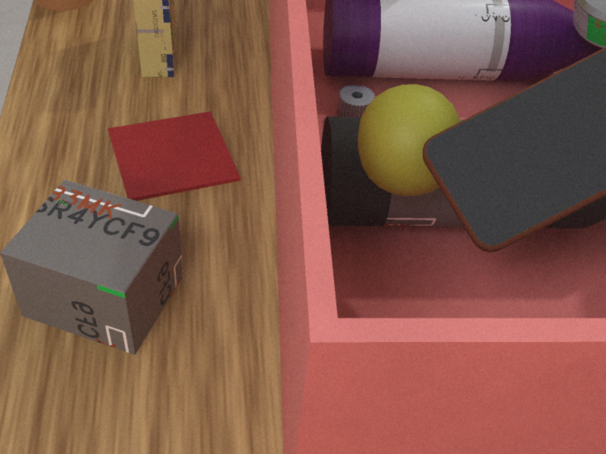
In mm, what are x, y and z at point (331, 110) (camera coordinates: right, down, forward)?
(24, -99, 625)

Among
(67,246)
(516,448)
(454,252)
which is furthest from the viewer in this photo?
(454,252)

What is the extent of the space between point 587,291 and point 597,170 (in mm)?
142

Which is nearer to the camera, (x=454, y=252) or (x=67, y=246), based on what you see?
(x=67, y=246)

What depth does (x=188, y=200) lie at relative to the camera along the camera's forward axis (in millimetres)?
542

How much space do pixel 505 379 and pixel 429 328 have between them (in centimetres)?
4.2

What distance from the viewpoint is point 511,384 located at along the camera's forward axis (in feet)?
0.928

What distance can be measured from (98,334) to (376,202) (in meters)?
0.195

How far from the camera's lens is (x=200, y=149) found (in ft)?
1.897

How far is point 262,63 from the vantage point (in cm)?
67.3

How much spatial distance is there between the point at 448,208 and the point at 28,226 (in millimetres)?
266

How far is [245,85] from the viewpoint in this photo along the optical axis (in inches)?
25.48

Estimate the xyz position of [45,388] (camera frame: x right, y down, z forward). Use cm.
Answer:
(-15.0, 9.4, 42.7)

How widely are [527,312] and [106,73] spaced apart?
0.407 metres

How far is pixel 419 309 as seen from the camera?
48.2 cm

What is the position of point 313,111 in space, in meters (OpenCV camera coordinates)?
(0.005, -0.055, 0.348)

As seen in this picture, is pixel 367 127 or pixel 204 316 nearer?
pixel 367 127

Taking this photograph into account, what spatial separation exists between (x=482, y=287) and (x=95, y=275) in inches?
10.02

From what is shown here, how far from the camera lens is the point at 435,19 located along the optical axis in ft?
2.004

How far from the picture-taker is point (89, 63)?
2.150 ft

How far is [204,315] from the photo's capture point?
1.544ft

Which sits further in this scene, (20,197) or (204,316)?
(20,197)

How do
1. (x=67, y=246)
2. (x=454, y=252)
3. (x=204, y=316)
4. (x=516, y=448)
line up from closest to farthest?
1. (x=516, y=448)
2. (x=67, y=246)
3. (x=204, y=316)
4. (x=454, y=252)
